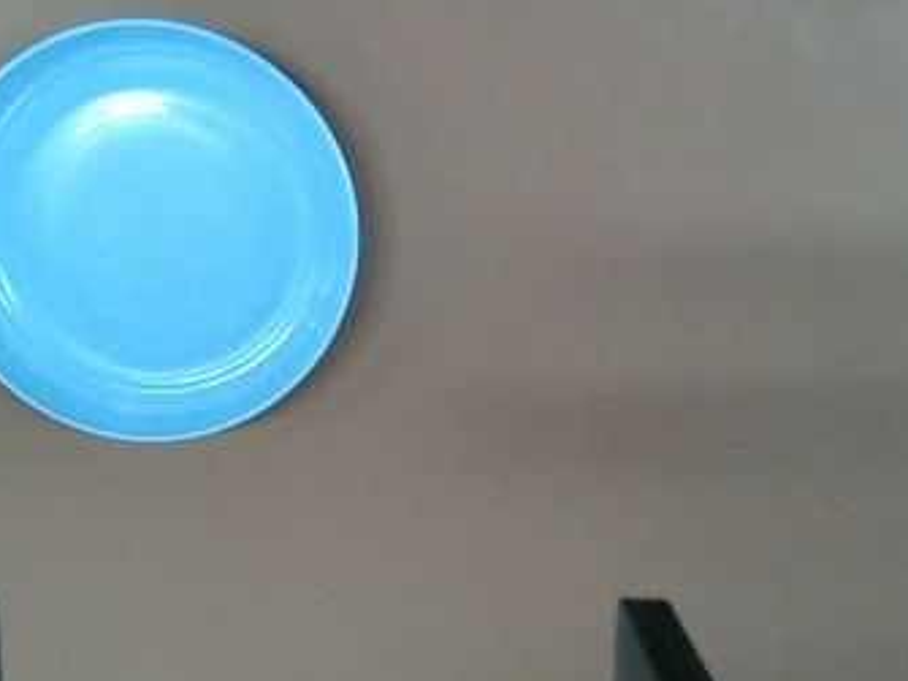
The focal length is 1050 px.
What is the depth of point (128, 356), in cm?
51.3
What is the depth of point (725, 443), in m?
0.527
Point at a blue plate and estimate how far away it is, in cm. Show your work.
Pixel: (147, 234)
Edge pixels: (145, 20), (145, 438)
Apparent span = 438 - 20 = 418 px
Actual span ~ 19.8 cm
Distance = focal length * actual span / apparent span = 1050 * 19.8 / 418 = 49.7 cm
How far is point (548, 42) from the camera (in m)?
0.495
